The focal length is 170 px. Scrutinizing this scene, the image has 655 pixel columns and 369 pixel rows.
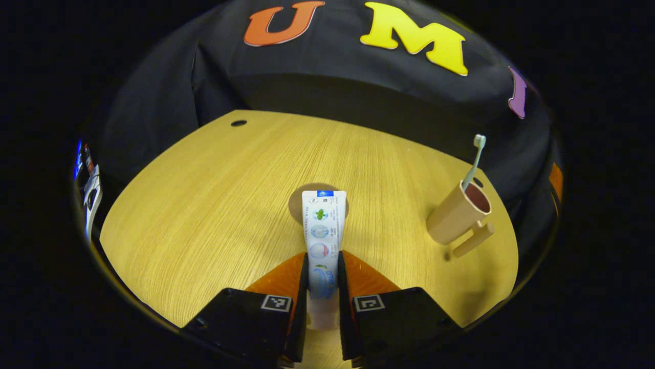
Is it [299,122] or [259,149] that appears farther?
[299,122]

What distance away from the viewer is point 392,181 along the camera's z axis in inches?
11.88

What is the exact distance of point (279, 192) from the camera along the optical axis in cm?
24.8

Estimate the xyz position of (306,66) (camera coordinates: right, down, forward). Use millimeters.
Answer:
(-59, -430, 362)

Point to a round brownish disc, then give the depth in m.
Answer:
(297,205), 0.234 m

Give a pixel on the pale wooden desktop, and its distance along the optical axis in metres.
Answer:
[215, 205], 0.213 metres

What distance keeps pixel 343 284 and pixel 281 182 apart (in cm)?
21.0

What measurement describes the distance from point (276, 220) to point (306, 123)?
1.189 feet

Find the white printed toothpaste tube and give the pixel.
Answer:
(323, 230)

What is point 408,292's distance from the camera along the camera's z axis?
0.214 ft

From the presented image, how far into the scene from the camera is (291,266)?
116 millimetres

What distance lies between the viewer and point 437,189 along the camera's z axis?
304 millimetres

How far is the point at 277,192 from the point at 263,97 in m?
0.465

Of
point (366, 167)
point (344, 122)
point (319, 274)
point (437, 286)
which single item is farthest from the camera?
point (344, 122)

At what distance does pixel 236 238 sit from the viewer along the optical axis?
184mm

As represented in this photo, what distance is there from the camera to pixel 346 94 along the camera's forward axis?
0.424 meters

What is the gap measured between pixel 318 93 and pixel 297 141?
23.5cm

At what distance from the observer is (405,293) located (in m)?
0.066

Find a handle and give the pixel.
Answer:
(474, 240)

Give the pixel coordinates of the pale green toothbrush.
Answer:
(470,176)

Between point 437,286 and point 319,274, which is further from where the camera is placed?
point 437,286

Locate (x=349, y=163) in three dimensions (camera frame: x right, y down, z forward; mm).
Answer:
(49, -64, 327)
